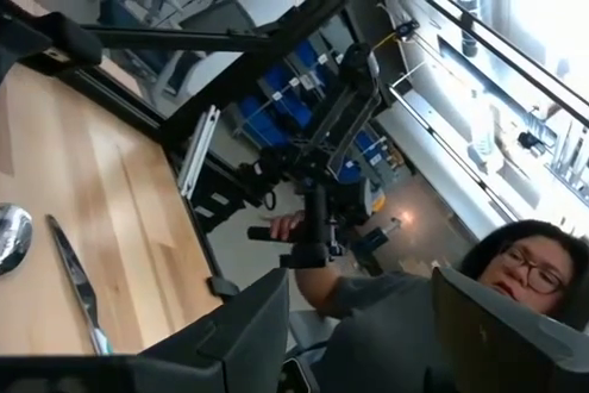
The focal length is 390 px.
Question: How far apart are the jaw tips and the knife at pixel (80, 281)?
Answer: 279 millimeters.

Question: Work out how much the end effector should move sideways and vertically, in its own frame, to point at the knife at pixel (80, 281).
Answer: 205 millimeters left, 92 millimeters down.

